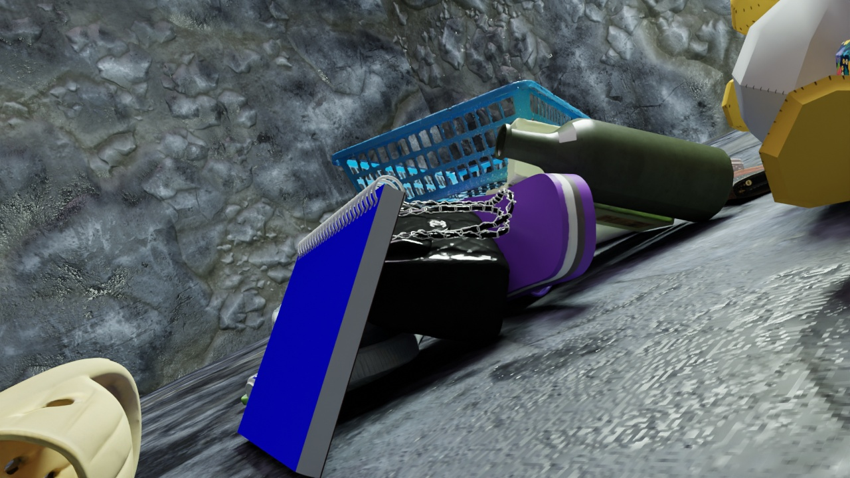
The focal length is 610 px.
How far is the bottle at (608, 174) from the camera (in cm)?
54.5
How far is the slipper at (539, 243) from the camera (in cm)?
56.5
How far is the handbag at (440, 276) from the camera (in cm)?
49.4
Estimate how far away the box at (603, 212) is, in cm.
62.0
